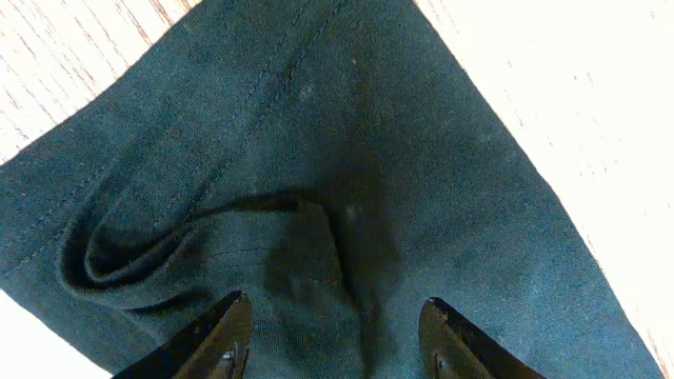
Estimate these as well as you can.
1. Distance of the spot at pixel (600, 140) from the lens?
(a) 7.1 inches
(b) 4.7 inches
(c) 3.1 inches
(d) 10.8 inches
b
2. how far away is the spot at pixel (523, 95) from the camera in this shot
(a) 4.5 inches
(b) 17.5 inches
(c) 8.8 inches
(d) 2.2 inches
a
3. Please report the distance between the lens and the spot at pixel (275, 101).
(a) 8.4 inches
(b) 4.2 inches
b
